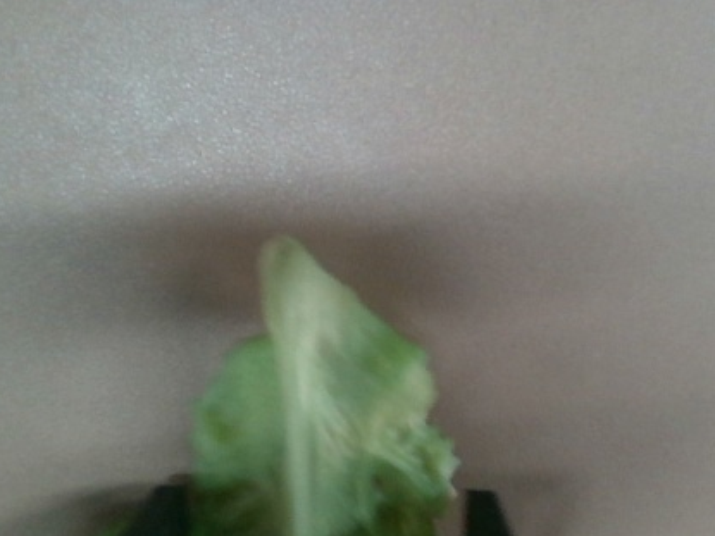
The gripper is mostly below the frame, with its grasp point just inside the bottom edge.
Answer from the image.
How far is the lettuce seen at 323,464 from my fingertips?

40 mm in a straight line.

